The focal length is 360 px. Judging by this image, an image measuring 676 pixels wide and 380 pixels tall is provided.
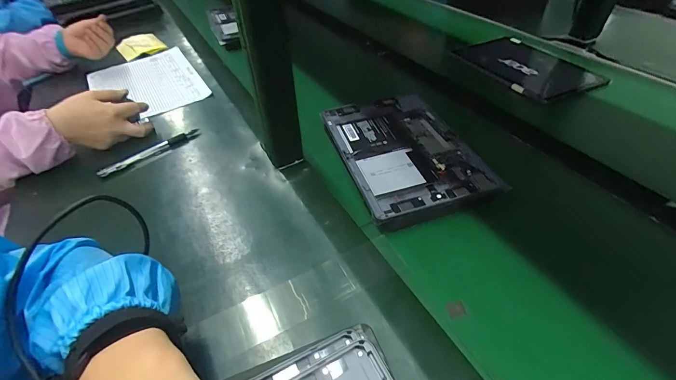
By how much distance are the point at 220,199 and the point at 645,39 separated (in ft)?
3.04

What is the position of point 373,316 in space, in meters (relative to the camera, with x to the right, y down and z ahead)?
(0.035, 0.122, 0.343)

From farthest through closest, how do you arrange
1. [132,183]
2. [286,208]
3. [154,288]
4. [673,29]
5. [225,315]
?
[673,29] → [132,183] → [286,208] → [225,315] → [154,288]

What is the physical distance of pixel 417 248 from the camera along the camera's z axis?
422 millimetres

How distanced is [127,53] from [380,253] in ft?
3.37

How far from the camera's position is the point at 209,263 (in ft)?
1.34

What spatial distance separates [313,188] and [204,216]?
0.478 ft

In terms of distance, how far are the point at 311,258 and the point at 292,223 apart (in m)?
0.06

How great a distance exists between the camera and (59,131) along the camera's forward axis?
58.2cm

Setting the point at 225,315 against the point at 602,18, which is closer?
the point at 225,315

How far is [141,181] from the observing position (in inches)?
21.50

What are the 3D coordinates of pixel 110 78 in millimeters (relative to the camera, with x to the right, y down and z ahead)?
(-589, -288, 926)

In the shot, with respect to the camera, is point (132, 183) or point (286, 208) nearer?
point (286, 208)

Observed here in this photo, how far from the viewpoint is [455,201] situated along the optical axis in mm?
428

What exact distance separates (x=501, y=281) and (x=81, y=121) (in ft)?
2.17

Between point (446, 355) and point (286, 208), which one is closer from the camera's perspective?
point (446, 355)

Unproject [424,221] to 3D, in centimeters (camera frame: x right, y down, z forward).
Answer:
(10.5, 3.8, 43.4)

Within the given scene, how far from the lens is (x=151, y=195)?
512 millimetres

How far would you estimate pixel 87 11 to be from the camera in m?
1.82

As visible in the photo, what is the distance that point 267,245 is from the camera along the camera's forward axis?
414 mm

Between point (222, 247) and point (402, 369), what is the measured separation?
238 millimetres

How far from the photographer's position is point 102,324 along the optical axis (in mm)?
223

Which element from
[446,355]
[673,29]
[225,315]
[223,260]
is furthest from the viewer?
[673,29]
